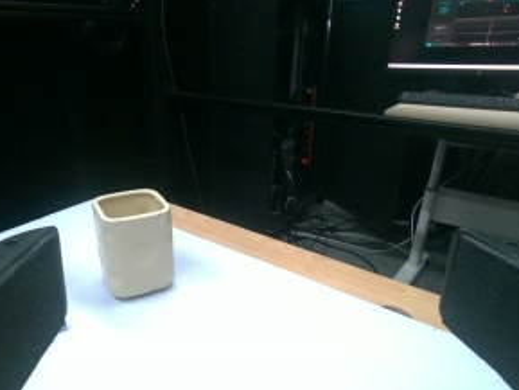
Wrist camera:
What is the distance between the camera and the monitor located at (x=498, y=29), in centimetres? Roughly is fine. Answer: Approx. 131 centimetres.
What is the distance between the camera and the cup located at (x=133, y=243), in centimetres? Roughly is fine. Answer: Approx. 43 centimetres.
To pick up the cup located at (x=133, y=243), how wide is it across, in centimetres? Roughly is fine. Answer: Approx. 8 centimetres.
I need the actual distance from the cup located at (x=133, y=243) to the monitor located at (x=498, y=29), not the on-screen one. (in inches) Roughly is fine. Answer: Approx. 60 inches.
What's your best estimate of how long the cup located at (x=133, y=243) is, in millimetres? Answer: Approx. 131 millimetres.
